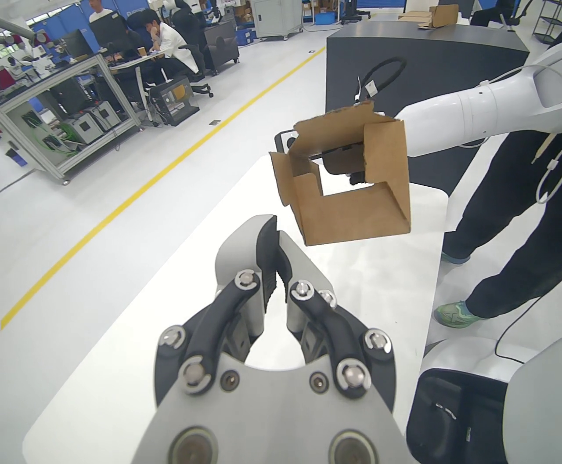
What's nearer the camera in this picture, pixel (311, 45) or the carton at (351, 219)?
It looks like the carton at (351, 219) is nearer.
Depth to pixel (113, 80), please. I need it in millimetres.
Close to 2270 millimetres.
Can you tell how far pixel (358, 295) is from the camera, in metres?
It's about 0.426 metres away.
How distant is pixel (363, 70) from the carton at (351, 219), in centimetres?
Roughly 105.9 centimetres in a straight line.
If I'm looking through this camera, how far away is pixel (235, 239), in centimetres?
Maybe 10.7 centimetres.
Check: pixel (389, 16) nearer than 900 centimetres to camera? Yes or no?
Yes
